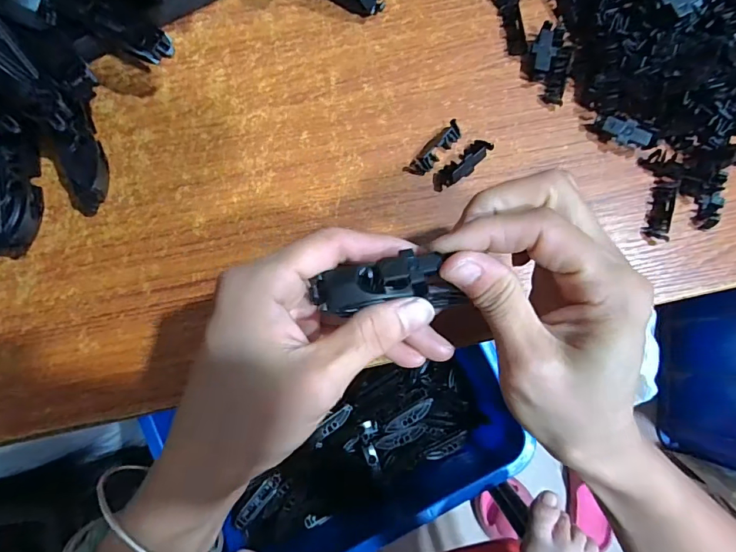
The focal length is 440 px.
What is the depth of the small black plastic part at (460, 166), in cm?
25.3
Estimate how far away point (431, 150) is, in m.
0.249
